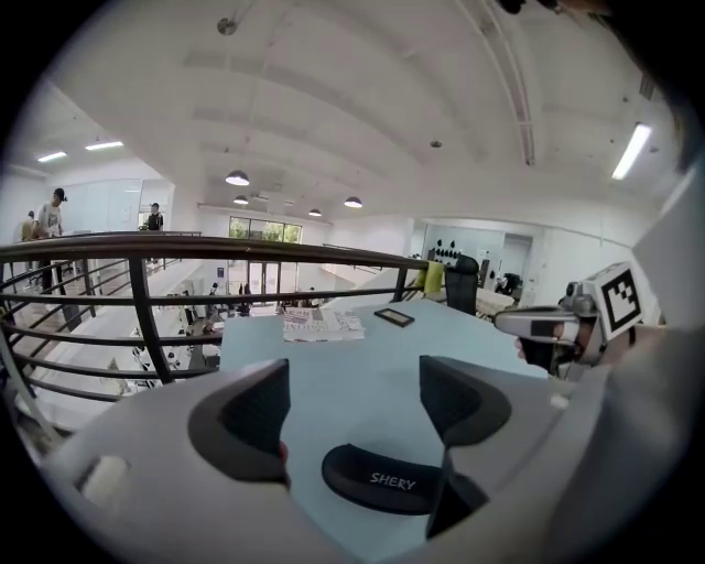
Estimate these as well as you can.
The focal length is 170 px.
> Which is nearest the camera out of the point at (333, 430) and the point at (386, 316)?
The point at (333, 430)
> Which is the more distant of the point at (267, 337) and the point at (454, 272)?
The point at (454, 272)
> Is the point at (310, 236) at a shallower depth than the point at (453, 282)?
Nope
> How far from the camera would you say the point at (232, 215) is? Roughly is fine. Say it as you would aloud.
Five hundred twenty-six centimetres
